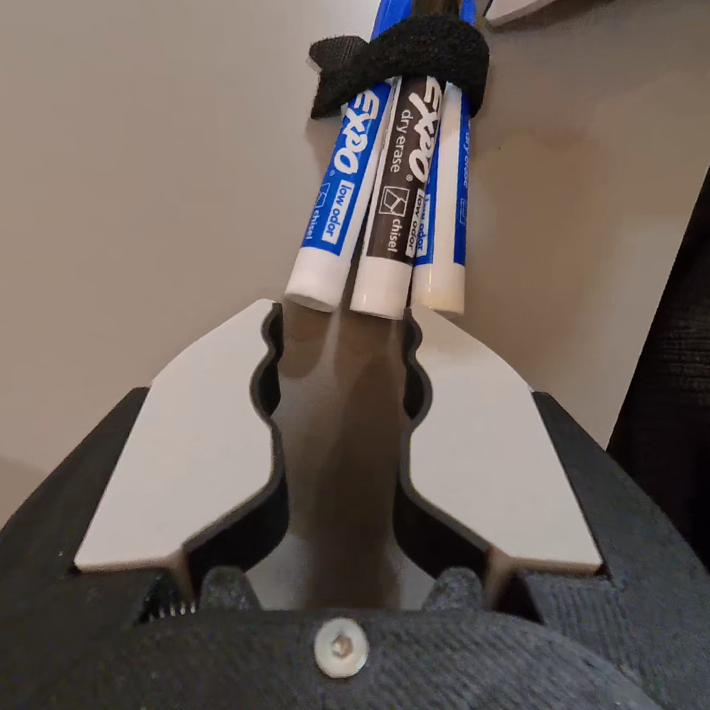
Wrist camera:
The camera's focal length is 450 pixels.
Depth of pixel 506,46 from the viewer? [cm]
18.6
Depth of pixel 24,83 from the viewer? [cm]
15.0
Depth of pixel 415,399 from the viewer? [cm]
10.5
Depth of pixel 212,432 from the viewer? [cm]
8.3
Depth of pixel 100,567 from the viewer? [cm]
6.2
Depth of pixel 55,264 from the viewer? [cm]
14.6
